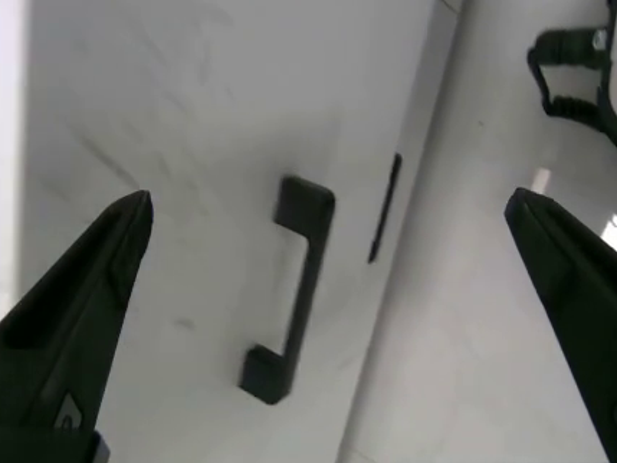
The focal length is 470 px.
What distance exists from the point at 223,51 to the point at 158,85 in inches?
1.46

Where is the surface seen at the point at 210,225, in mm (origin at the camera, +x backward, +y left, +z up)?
(-233, 48, 3)

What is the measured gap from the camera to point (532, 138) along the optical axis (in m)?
0.52

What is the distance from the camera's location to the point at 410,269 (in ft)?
1.99

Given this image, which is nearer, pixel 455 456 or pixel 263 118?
pixel 263 118

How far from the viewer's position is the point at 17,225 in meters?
0.15

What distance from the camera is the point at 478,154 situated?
1.820ft

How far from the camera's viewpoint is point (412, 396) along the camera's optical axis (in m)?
0.62

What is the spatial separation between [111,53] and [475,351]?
53.3cm

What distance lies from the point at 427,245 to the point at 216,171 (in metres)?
0.42

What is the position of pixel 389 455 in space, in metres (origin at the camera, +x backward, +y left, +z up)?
(-0.650, -0.112, -0.311)

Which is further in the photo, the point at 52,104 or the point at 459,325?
the point at 459,325

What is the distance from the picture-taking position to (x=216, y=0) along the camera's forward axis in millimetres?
195

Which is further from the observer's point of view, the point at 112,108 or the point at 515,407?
the point at 515,407

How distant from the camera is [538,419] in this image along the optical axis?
1.765ft

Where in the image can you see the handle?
(307, 291)

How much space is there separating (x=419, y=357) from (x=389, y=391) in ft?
0.23

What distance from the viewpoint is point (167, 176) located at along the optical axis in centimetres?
20.2
